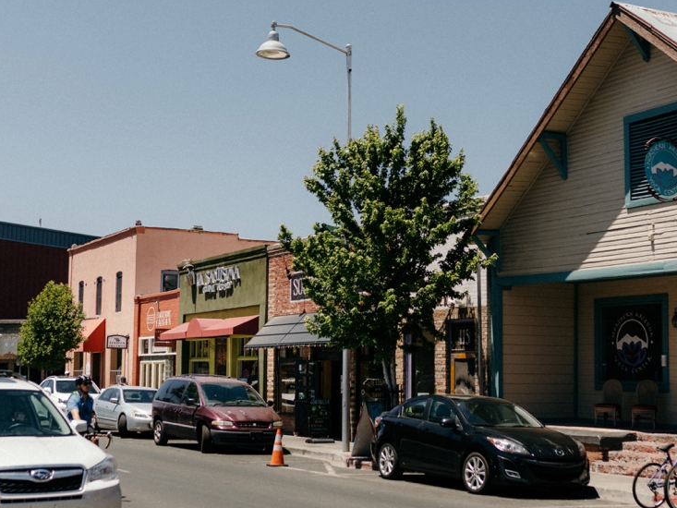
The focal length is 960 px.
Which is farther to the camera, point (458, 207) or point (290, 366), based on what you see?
point (290, 366)

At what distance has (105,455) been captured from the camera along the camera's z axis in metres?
8.85

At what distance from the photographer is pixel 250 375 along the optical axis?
31130 millimetres

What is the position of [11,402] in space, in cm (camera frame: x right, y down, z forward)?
(-324, 147, 962)

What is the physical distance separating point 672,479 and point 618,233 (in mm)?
6315

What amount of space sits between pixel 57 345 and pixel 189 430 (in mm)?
25111

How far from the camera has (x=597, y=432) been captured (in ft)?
58.9

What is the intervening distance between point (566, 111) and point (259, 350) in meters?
14.5

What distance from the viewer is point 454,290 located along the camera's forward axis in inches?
855

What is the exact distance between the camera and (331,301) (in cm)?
2024

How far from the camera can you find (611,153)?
60.8ft

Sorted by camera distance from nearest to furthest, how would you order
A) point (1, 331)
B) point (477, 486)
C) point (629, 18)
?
point (477, 486) → point (629, 18) → point (1, 331)

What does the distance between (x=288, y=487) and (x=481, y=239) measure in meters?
8.15

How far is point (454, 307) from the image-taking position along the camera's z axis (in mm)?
22056

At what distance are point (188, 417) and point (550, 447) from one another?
1062cm

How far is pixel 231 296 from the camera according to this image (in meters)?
32.7

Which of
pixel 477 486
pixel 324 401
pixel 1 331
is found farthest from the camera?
pixel 1 331

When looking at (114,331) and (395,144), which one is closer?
(395,144)

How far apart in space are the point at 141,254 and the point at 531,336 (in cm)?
2407

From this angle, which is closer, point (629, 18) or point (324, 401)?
point (629, 18)

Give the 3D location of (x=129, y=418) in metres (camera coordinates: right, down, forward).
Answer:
(-5.76, 4.55, 26.71)

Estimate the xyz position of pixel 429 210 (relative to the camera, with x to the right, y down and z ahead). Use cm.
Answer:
(183, -89, 1946)

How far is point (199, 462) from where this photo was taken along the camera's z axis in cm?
1925
